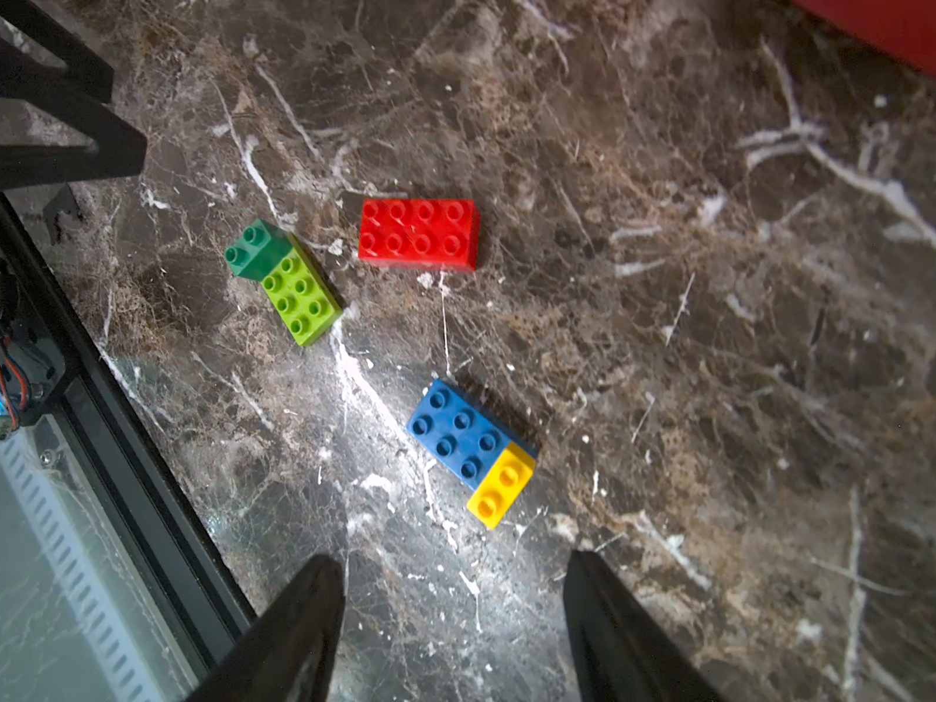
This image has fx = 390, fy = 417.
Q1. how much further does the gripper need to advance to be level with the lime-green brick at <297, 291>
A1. 0.164m

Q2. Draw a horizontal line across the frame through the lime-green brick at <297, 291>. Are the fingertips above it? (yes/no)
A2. no

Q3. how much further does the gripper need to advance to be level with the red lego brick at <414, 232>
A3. 0.154m

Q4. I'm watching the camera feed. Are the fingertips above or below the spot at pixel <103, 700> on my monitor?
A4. above

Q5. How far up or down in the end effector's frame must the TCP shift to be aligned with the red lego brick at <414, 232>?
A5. up: 0.046m

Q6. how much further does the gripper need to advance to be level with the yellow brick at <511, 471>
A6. 0.071m

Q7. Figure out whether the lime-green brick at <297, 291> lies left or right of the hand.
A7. left

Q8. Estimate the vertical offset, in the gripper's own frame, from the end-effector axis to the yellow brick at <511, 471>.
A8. down: 0.035m

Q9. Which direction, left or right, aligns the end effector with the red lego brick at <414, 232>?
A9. left

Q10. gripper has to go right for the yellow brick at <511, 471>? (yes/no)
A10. yes

